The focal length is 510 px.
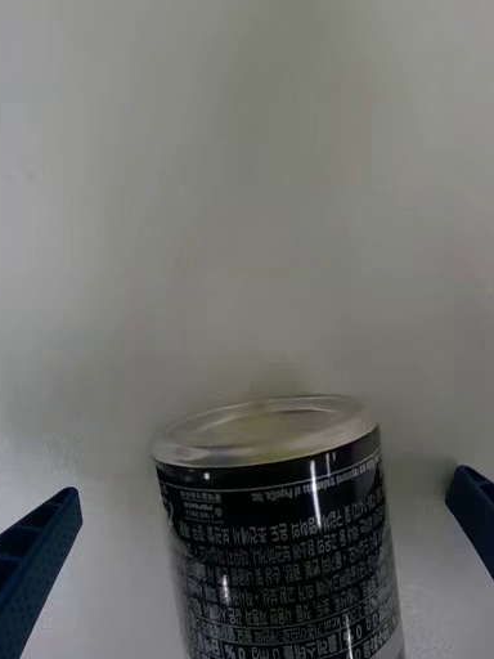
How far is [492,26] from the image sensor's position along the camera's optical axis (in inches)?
4.93

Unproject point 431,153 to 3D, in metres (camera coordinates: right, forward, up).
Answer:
(0.047, 0.130, 0.045)

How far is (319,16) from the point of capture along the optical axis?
133 mm

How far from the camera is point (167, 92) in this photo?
0.466 feet

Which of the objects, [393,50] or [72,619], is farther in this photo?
[72,619]

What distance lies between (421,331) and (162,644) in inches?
4.83

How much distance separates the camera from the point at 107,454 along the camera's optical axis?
0.499 feet

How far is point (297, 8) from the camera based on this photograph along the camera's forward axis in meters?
0.134

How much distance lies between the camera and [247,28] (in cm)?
13.7

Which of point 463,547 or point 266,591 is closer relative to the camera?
point 266,591

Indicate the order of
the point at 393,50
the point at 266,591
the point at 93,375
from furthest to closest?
1. the point at 93,375
2. the point at 393,50
3. the point at 266,591

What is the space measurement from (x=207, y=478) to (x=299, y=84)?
0.103 meters

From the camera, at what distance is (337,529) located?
0.094 metres

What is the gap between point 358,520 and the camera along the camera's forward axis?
0.097m

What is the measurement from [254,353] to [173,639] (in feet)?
0.304

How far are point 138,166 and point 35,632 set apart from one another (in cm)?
15.0

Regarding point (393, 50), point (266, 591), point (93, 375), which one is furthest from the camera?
point (93, 375)

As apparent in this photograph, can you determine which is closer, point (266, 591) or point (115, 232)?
point (266, 591)

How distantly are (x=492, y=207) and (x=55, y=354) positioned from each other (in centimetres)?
12.8

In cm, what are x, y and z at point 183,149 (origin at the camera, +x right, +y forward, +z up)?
(-1.7, 14.2, 4.9)

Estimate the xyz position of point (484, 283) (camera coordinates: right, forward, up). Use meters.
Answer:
(0.061, 0.129, 0.012)

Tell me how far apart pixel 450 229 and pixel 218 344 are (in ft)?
0.226

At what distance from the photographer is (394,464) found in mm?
136
